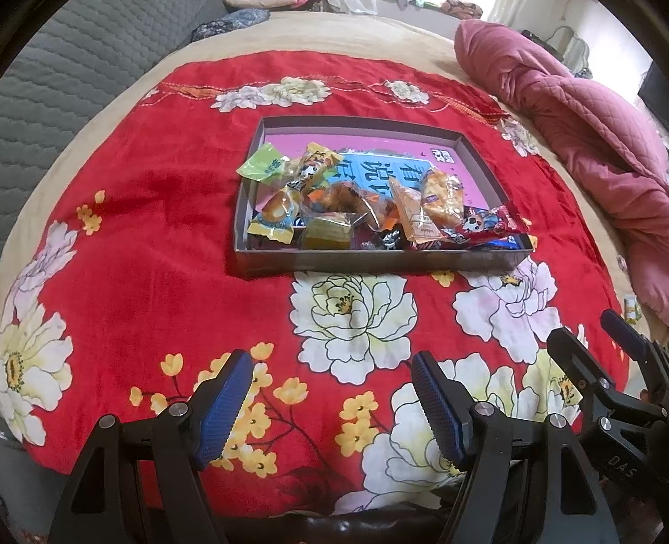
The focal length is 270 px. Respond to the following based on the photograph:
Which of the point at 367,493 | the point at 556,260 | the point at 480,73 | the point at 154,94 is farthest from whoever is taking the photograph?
the point at 480,73

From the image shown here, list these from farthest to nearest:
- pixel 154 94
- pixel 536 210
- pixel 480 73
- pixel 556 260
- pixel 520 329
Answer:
pixel 480 73 > pixel 154 94 > pixel 536 210 > pixel 556 260 > pixel 520 329

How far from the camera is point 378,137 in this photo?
1.152ft

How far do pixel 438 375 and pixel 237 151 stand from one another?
0.33 meters

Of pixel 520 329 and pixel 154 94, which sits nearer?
pixel 520 329

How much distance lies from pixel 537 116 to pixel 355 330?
84.4 cm

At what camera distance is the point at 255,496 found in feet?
0.42

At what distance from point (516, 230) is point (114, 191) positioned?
423 mm

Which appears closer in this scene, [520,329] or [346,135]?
[520,329]

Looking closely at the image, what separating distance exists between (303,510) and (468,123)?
1.954 feet

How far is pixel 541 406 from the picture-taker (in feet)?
0.59

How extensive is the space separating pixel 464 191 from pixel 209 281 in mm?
313

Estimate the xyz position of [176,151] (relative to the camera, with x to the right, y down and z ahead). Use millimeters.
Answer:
(-208, -162, 290)

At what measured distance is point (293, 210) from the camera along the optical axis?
21.2cm

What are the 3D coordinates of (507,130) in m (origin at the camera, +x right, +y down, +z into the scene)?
(0.371, -0.311, 0.438)

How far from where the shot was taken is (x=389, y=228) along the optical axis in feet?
0.72

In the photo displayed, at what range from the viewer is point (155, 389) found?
0.16 m

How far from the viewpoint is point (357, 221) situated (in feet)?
0.73

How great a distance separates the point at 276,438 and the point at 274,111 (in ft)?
1.40

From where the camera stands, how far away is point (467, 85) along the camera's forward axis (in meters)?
0.46

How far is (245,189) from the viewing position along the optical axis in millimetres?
240

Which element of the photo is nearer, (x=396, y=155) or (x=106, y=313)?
(x=106, y=313)

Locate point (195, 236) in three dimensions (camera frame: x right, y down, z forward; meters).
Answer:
(-0.134, -0.035, 0.236)
